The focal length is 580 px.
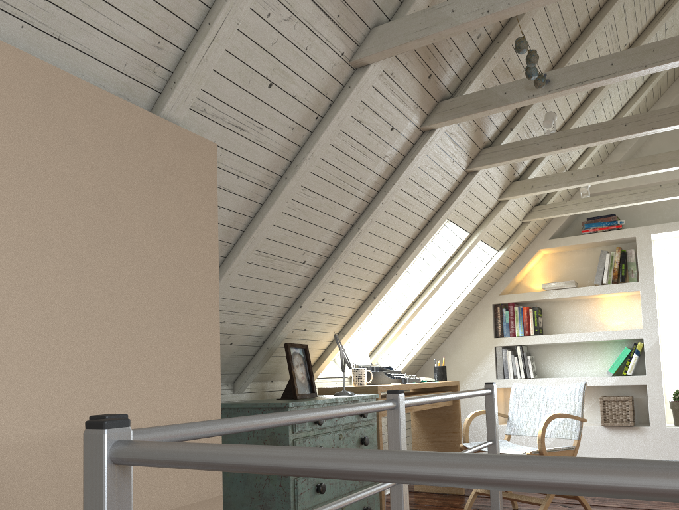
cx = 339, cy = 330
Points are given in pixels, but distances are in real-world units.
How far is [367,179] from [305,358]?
2.94 feet

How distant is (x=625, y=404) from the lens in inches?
159

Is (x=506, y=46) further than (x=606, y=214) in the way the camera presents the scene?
No

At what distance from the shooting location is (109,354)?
132 cm

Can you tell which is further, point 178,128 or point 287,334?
point 287,334

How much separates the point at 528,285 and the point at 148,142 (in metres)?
3.75

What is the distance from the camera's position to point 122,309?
1.36 meters

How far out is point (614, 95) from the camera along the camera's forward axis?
3502 mm

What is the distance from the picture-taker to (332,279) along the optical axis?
9.29 ft

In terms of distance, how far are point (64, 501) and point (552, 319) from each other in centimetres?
403

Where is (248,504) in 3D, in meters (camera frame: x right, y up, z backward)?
(-0.37, -0.72, -2.41)

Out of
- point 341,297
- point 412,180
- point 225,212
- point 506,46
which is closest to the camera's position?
point 225,212

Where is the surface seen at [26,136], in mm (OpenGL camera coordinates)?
(-636, 394, -1184)

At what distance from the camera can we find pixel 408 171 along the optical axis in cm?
251

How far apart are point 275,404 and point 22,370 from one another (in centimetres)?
128

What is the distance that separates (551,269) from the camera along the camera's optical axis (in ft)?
15.0

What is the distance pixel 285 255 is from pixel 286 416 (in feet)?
5.12

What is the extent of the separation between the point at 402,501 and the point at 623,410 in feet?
10.9

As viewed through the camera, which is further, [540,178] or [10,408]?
[540,178]

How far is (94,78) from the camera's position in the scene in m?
1.39

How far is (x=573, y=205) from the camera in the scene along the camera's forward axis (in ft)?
12.5

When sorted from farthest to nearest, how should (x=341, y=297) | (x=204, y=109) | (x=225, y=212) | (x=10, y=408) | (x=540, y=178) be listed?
(x=540, y=178) → (x=341, y=297) → (x=225, y=212) → (x=204, y=109) → (x=10, y=408)

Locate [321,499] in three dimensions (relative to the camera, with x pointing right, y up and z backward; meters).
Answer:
(-0.07, -0.72, -2.48)
